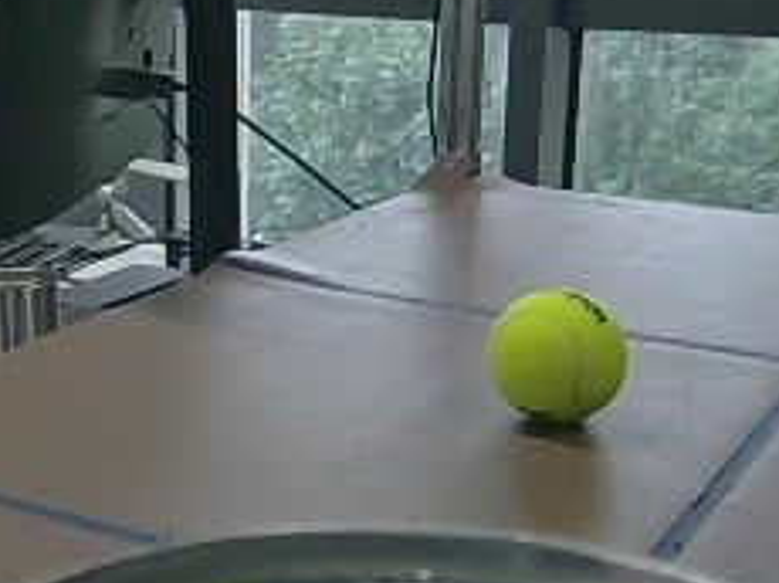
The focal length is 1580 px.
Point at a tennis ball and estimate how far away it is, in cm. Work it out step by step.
Position in the image: (560, 357)
Edges: (489, 355), (624, 355)
Apparent span = 624 - 489 = 135 px
True span ~ 6.5 cm
Depth = focal length * true span / apparent span = 1580 * 6.5 / 135 = 76.1 cm
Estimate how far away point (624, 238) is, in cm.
118.2
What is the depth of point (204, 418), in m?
0.795
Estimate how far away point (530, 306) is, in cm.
78.2
